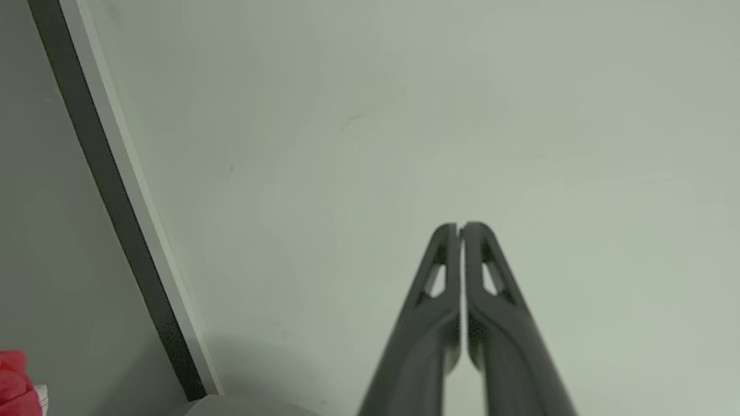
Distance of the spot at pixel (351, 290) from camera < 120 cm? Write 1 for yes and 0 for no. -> 1
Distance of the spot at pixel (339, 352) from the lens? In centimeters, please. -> About 80.7 cm from the camera.
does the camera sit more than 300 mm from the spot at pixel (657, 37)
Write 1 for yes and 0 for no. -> 1
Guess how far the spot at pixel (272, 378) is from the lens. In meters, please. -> Somewhere near 0.867 m.
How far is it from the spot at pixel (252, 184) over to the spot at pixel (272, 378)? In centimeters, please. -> Estimated: 39.9 cm.
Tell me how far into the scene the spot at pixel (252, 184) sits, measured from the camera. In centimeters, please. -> Estimated at 66.5 cm.
